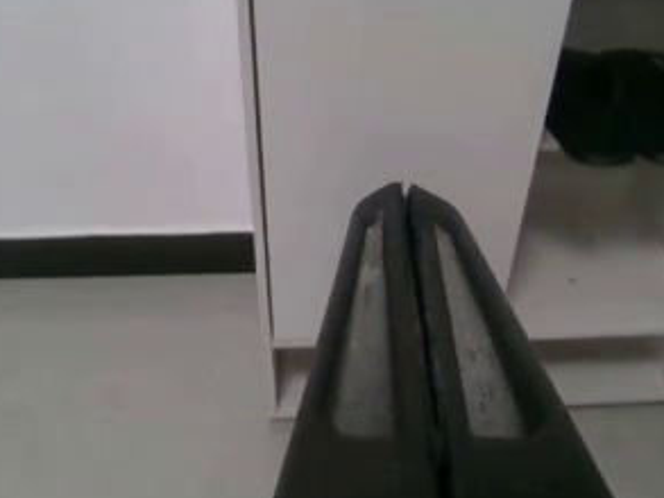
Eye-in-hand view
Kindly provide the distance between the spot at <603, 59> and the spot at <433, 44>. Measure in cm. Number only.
30.3
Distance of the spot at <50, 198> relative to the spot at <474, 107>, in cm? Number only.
59.7
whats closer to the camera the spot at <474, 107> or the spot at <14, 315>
spot at <474, 107>
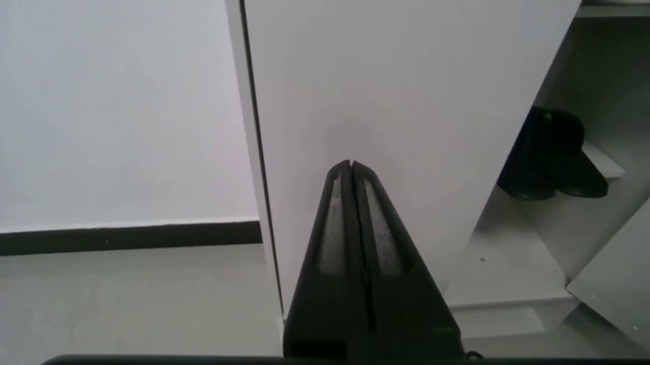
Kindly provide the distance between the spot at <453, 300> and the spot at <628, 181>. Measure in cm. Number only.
28.3
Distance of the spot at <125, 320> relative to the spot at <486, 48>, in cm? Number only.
71.7
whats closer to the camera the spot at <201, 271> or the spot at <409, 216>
spot at <409, 216>
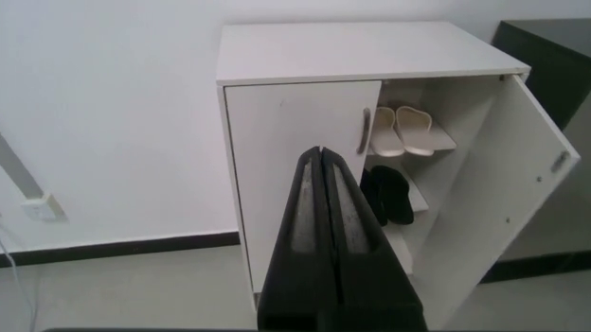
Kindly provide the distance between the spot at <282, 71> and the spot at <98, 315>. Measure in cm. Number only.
93.4
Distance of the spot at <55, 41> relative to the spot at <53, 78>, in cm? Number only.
8.5
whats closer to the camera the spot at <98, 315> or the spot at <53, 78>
spot at <53, 78>
